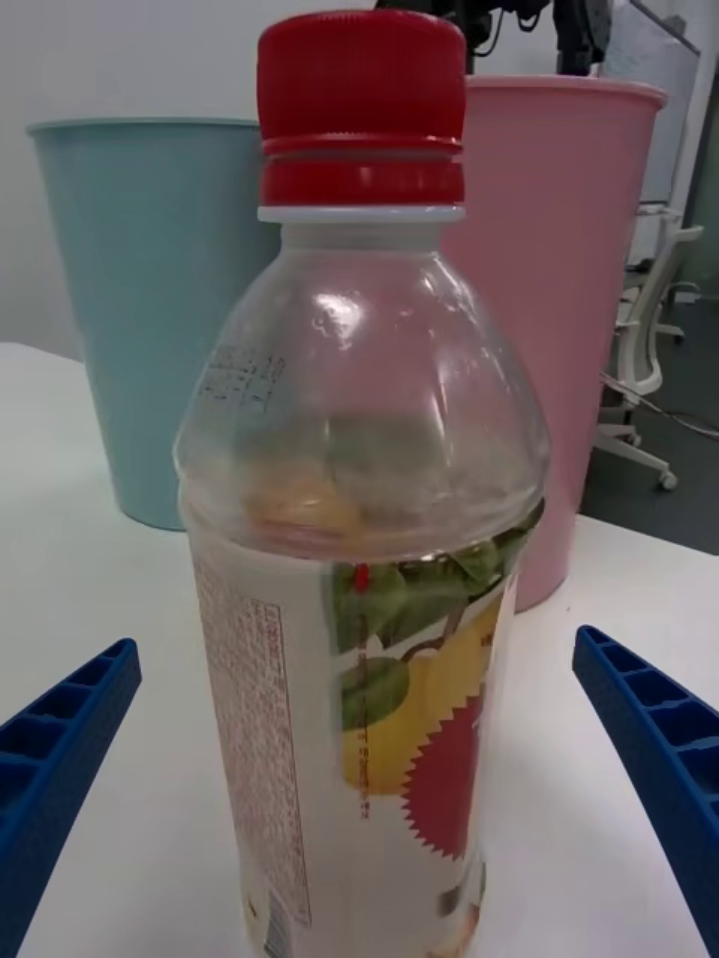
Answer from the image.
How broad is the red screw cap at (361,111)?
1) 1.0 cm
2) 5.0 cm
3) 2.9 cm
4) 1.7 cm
3
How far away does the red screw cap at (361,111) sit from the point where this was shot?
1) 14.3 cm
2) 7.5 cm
2
